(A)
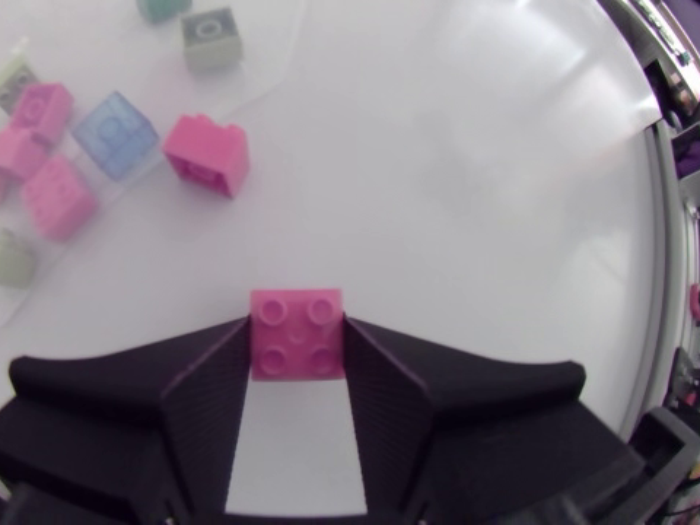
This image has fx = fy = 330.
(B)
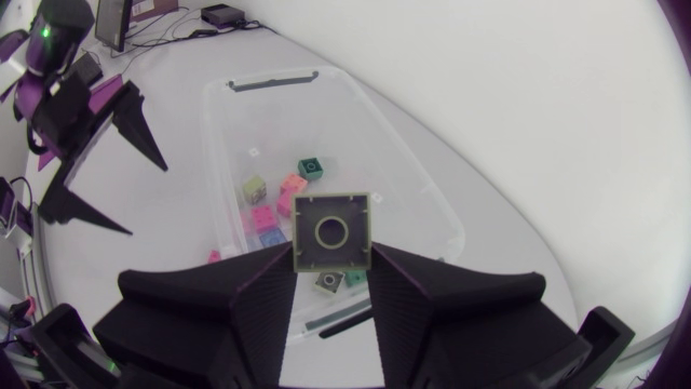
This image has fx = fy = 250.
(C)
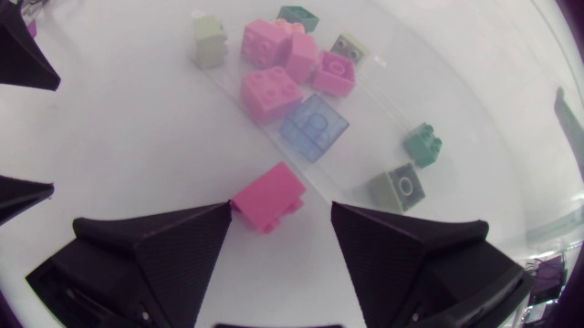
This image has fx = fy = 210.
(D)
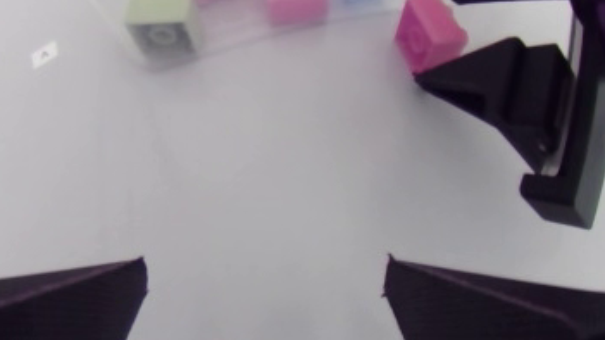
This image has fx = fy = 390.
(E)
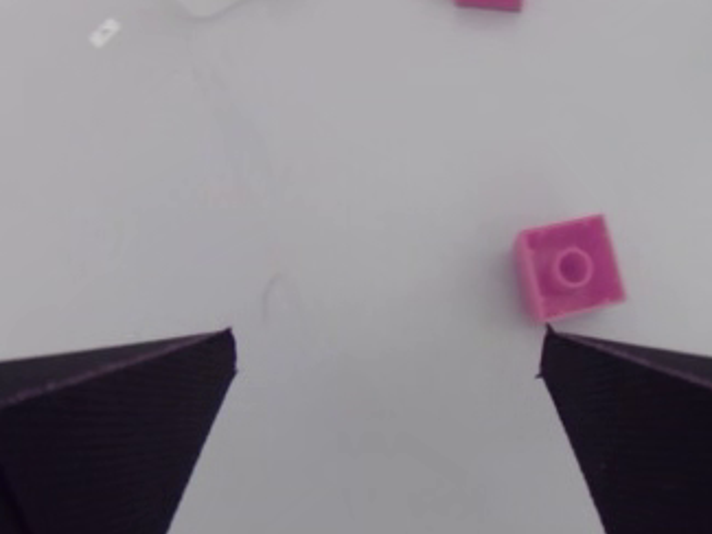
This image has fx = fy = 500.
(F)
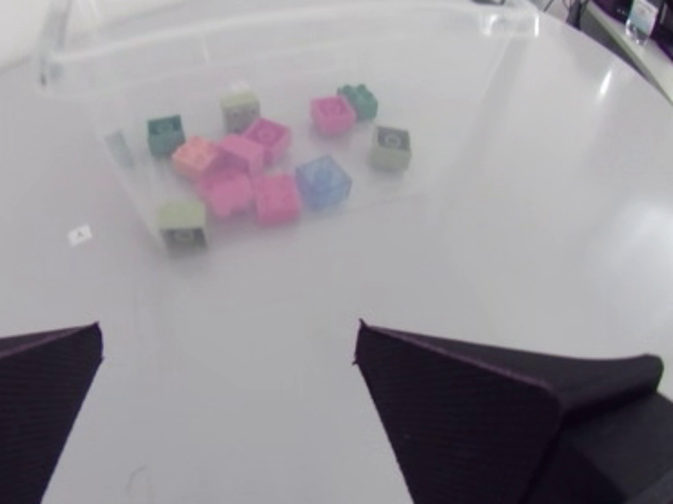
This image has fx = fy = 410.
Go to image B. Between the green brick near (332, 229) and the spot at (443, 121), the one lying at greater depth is the spot at (443, 121).
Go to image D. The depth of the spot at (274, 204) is 161 millimeters.
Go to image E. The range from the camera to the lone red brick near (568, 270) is 157 millimeters.
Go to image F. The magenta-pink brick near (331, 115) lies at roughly 207 millimeters from the camera.
